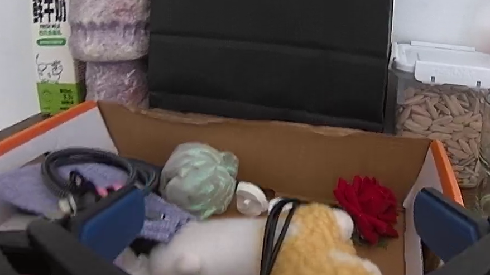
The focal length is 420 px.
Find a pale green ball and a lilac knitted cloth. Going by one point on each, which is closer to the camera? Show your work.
Pale green ball: pixel (198, 175), depth ~ 31.0 cm
Lilac knitted cloth: pixel (23, 186), depth ~ 23.6 cm
Comparison: 23.6 < 31.0
Answer: lilac knitted cloth
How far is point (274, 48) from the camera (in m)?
0.399
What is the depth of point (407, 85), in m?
0.369
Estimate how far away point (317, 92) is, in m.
0.395
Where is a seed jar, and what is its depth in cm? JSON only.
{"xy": [441, 119], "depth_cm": 36.4}
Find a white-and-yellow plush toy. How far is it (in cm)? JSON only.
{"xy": [279, 259], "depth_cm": 20.2}
